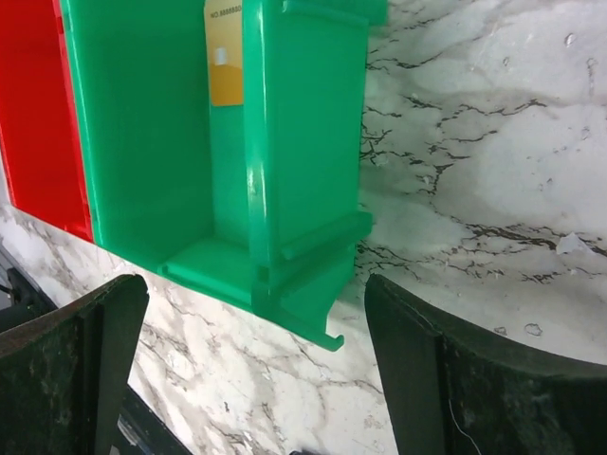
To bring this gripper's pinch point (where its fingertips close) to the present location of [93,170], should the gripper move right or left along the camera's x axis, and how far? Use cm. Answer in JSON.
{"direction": "left", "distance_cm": 8.3}

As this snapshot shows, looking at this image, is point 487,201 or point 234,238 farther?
point 234,238

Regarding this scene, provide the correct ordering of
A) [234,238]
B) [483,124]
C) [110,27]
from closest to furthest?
[483,124], [110,27], [234,238]

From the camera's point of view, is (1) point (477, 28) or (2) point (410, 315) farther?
(1) point (477, 28)

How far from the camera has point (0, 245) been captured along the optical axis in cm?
58.5

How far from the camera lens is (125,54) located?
0.191 meters

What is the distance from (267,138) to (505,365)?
0.086 metres

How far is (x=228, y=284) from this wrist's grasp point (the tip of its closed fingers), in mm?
61

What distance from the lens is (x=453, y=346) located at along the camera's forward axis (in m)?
0.083

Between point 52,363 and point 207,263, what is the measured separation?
0.484 feet

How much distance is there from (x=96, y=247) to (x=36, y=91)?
169 mm

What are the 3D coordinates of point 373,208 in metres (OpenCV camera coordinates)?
(0.032, -0.009, 0.197)

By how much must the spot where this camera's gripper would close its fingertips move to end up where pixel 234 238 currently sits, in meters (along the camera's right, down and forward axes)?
(-0.025, -0.013, 0.108)

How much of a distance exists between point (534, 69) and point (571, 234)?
0.059m

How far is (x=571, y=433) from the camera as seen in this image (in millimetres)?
55

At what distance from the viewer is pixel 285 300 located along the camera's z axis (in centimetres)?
15.2

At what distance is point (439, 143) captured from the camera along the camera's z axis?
172mm

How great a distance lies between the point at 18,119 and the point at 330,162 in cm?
22.4

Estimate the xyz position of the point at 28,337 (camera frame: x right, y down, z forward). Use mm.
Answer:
(-59, 24, 82)

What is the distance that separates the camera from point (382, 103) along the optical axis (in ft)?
0.596

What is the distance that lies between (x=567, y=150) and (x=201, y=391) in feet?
0.983

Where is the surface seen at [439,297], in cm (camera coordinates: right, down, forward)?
(6.0, 3.1, 18.9)

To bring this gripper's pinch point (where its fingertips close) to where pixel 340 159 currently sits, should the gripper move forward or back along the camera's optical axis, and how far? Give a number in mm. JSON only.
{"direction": "forward", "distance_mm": 25}

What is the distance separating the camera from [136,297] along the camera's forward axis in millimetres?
137

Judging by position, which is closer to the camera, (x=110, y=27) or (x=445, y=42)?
(x=445, y=42)

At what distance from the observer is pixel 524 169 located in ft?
0.516

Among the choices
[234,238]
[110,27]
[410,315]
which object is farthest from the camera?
[234,238]
